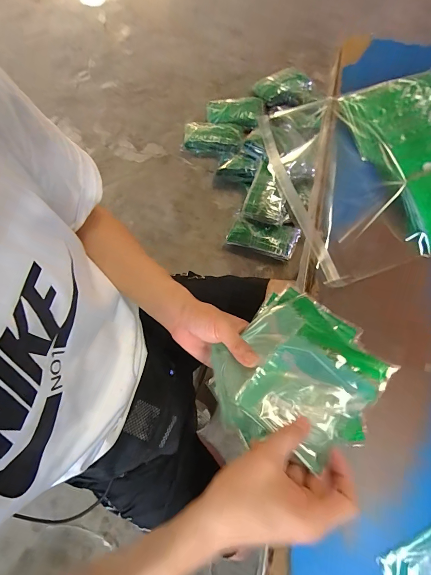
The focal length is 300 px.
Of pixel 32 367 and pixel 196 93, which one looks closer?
pixel 32 367

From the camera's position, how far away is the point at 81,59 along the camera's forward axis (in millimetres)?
1791

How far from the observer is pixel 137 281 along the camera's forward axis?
42.6 cm

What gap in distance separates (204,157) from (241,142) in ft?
0.664

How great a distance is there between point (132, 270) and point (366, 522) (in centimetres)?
41.5

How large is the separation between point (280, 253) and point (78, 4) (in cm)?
223.5

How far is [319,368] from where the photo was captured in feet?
1.065

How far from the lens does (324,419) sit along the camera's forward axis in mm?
299

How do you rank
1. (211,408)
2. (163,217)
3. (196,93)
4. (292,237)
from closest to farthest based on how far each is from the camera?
(211,408), (292,237), (163,217), (196,93)

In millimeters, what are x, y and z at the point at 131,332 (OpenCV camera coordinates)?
(-127, 68, 454)

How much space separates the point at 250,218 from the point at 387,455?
0.966 metres

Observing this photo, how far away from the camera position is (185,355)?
1.623 ft

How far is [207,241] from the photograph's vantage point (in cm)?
127.1

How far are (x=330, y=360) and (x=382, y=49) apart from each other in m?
0.609

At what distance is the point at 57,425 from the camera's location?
0.326 meters

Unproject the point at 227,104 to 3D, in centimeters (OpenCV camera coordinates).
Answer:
(5.9, -88.6, 145.7)

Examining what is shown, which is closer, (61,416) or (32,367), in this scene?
(32,367)

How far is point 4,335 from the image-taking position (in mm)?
242

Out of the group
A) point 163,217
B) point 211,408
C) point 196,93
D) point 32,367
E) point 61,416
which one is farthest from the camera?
point 196,93

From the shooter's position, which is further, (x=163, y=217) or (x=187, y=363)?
(x=163, y=217)

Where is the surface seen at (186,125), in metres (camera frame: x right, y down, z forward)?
(-0.140, -0.783, 1.446)

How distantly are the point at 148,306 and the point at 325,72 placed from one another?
1670 millimetres

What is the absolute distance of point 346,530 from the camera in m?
0.331
